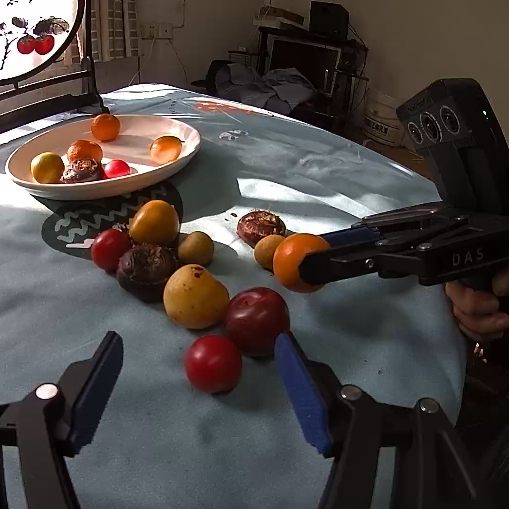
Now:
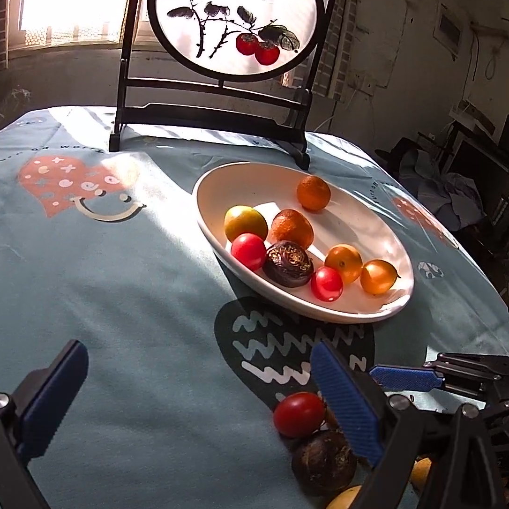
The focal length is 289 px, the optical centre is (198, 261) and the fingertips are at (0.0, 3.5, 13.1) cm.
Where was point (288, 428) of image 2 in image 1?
[101, 258]
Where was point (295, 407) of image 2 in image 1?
[97, 241]
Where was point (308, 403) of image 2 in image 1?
[108, 235]
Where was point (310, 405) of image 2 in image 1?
[111, 236]
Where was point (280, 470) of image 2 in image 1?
[115, 294]
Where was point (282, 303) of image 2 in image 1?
[85, 197]
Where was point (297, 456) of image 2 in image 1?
[118, 274]
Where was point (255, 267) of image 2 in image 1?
[56, 183]
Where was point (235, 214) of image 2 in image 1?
[36, 162]
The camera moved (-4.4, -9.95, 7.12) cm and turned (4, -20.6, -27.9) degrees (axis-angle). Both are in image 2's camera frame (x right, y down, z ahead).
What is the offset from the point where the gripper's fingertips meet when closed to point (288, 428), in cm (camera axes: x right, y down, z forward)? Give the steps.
Match in image 1: (101, 258)
Lens distortion: too large to triangulate
Estimated depth ≈ 14.1 cm
Right of the camera ≈ 5.2 cm
Down from the camera ≈ 9.7 cm
Offset = (right, down, depth) - fingertips = (5.2, 9.7, 14.1) - (0.0, 3.5, 13.1) = (5.2, 6.2, 1.0) cm
Is that point where the fingertips would close? no
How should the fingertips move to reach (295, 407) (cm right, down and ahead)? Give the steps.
Match in image 1: (97, 241)
Lens distortion: too large to triangulate
Estimated depth ≈ 14.4 cm
Right of the camera ≈ 5.6 cm
Down from the camera ≈ 8.4 cm
Offset = (right, down, depth) - fingertips = (5.6, 8.4, 14.4) - (0.0, 3.5, 13.1) = (5.6, 4.9, 1.3) cm
Is that point where the fingertips would close? no
